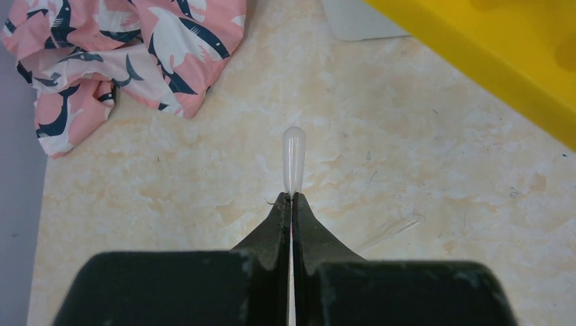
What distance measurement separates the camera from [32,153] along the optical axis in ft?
1.559

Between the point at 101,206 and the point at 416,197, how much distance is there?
1.430 ft

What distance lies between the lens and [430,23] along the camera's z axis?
9.3 centimetres

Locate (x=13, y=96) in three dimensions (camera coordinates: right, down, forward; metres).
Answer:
(-0.449, -0.108, 0.465)

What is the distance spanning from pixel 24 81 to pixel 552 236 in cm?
75.8

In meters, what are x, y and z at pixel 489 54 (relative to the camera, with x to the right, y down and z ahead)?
(0.060, -0.033, 0.089)

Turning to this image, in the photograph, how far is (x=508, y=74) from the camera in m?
0.090

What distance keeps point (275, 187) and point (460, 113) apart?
0.233 m

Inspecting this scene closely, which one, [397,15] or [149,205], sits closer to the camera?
[397,15]

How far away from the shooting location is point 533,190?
303 millimetres

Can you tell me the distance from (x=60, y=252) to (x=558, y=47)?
579mm

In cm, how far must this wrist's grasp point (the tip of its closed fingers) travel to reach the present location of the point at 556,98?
10.8

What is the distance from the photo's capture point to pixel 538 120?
3.78 inches

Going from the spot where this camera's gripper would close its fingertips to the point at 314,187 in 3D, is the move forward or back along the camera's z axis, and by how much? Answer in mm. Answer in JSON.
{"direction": "forward", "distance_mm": 210}

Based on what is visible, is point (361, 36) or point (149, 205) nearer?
point (361, 36)

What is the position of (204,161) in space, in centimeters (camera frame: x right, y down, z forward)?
(-12.0, -0.3, 39.9)

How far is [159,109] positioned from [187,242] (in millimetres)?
196

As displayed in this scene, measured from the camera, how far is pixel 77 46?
0.399 m

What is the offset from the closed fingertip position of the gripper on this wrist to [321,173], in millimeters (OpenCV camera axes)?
(35, -7, 210)

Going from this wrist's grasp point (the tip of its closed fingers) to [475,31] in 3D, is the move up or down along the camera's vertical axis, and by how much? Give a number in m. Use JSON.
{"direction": "up", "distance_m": 0.059}

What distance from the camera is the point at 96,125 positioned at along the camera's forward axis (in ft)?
1.441

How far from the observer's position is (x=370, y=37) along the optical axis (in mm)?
360

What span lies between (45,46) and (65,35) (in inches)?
1.26

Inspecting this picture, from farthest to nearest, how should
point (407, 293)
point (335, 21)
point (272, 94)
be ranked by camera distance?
point (272, 94), point (335, 21), point (407, 293)

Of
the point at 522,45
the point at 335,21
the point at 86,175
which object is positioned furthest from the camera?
the point at 86,175

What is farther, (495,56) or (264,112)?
(264,112)

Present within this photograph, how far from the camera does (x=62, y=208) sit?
1.468 ft
